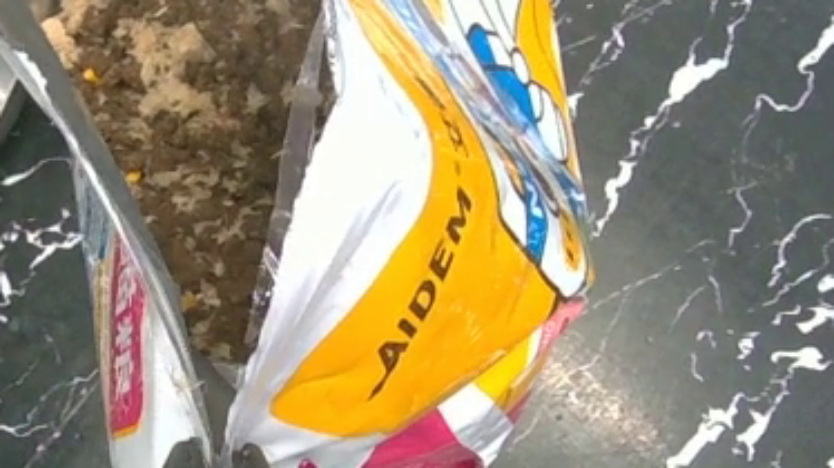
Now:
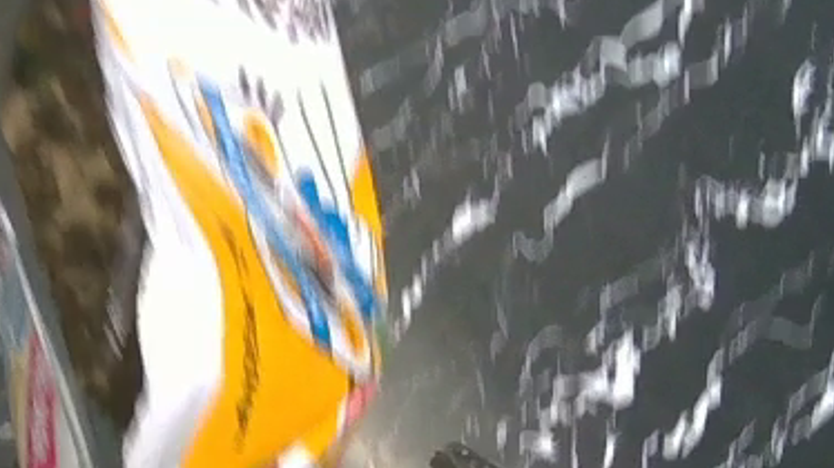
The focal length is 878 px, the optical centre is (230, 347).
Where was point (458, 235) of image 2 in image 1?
[679, 104]
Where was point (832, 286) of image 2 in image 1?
out of view
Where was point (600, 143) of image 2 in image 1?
out of view
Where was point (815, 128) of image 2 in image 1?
out of view
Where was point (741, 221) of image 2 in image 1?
out of view
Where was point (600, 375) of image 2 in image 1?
out of view
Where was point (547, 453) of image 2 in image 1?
[809, 375]
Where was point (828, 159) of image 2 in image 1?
out of view
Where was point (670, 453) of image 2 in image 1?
out of view
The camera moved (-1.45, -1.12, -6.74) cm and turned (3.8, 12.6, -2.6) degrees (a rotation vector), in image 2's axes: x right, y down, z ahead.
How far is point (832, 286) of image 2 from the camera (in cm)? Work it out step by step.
Match in image 1: out of view, so can't triangulate
Depth ≈ 52.6 cm
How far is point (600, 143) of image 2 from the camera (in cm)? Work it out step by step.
Match in image 1: out of view, so can't triangulate
Depth ≈ 52.3 cm
